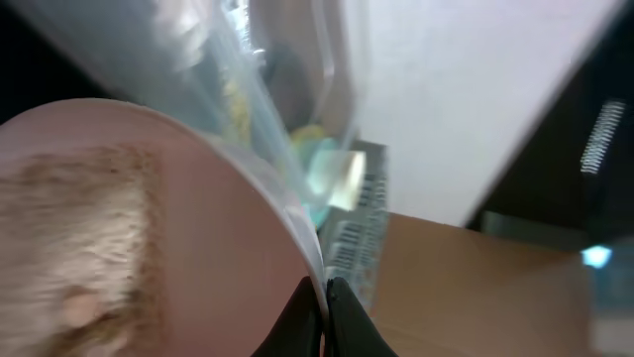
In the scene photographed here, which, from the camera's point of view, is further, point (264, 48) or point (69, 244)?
point (264, 48)

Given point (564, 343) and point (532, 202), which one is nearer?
point (532, 202)

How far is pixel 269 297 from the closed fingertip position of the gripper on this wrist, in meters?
0.043

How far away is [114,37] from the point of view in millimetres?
158

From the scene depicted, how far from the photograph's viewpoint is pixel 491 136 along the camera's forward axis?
69.0 cm

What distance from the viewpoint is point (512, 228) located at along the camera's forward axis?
1152 millimetres

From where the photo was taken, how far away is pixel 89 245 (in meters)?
0.127

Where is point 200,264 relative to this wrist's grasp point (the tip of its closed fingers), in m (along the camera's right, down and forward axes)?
(-0.049, 0.002, 0.040)

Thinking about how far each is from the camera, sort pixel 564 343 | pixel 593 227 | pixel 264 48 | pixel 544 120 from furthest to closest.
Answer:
pixel 564 343 → pixel 593 227 → pixel 544 120 → pixel 264 48

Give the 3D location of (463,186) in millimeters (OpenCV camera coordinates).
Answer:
(416, 22, 930)

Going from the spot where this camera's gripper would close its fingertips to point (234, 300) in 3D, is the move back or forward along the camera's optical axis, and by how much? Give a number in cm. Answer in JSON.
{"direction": "forward", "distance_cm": 3.9}

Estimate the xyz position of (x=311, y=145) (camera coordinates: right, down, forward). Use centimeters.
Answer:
(-0.9, -4.1, 39.0)

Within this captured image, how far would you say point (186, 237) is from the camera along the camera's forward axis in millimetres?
134

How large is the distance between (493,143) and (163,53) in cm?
71.2

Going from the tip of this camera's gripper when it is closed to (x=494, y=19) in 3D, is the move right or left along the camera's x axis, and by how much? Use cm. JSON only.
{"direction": "right", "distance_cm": 25.1}

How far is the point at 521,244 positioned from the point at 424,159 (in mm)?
611

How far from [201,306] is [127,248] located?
0.039 metres

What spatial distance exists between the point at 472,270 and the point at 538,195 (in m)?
0.393

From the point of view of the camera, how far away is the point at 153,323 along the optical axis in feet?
0.442

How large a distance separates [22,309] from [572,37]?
24.33 inches

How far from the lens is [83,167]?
0.381 feet

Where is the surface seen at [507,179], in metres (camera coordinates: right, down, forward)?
(0.491, 0.001, 0.833)

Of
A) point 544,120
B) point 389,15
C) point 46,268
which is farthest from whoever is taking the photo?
point 544,120

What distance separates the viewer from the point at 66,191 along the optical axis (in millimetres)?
117

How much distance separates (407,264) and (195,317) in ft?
3.728

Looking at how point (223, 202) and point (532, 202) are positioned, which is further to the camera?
point (532, 202)

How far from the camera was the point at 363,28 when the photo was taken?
0.536 meters
